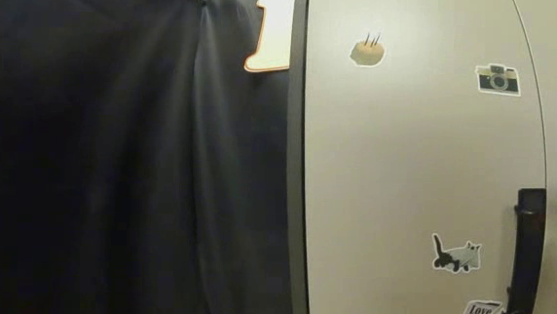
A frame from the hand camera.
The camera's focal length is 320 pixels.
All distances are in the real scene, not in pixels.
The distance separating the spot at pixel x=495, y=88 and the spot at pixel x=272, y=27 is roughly 69.9 cm.
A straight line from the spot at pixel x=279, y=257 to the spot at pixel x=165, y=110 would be 50.3 cm long.
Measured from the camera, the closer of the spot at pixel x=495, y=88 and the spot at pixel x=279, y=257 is the spot at pixel x=495, y=88.
